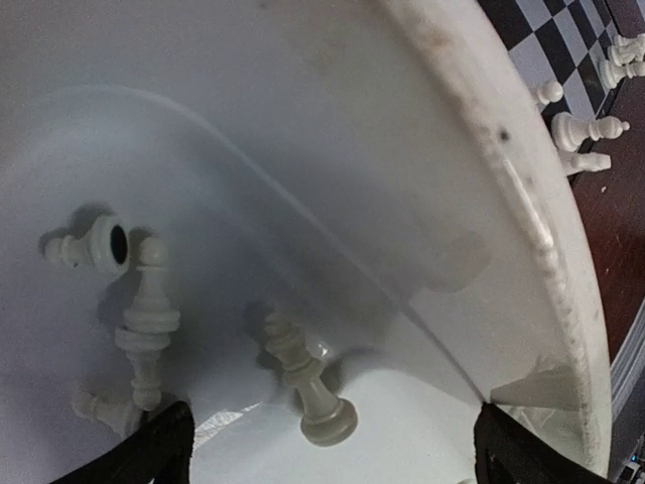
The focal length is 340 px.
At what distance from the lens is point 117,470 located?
5.4 centimetres

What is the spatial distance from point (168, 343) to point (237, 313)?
0.022m

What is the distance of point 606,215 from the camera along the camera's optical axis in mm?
195

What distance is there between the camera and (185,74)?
6.0 cm

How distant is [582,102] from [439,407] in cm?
17.6

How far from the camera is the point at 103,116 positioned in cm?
7.0

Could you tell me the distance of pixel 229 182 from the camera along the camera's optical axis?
85mm

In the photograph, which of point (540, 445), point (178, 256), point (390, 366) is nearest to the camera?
point (540, 445)

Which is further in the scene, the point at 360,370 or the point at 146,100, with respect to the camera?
the point at 360,370

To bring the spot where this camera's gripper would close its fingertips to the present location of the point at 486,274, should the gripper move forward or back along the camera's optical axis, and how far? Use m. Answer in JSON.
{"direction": "back", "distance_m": 0.044}

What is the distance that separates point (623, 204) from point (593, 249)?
0.077m

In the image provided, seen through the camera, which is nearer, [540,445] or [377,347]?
[540,445]

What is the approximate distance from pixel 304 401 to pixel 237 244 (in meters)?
0.052

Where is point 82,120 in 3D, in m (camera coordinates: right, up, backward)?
(-0.066, 0.035, -0.068)

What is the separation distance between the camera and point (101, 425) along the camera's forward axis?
8.2cm

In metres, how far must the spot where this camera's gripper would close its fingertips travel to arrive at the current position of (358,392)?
0.023

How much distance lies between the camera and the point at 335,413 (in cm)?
9.6

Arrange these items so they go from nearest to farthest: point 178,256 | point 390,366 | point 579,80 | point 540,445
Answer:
1. point 540,445
2. point 178,256
3. point 390,366
4. point 579,80

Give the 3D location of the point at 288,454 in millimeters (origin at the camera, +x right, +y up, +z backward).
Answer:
(-16, -74, -109)

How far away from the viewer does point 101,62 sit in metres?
0.058

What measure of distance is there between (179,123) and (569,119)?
0.524ft

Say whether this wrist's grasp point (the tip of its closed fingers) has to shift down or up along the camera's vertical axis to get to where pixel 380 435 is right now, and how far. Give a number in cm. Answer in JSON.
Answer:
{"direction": "down", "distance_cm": 2.1}

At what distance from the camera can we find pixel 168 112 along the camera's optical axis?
0.073 metres

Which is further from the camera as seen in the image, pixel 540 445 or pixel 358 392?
pixel 358 392

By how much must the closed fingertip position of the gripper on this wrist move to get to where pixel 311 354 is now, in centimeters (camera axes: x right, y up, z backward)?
(-0.7, 2.2, -0.8)

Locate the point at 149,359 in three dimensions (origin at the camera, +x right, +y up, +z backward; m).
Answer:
(-0.051, -0.030, -0.083)

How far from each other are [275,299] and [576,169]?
124 millimetres
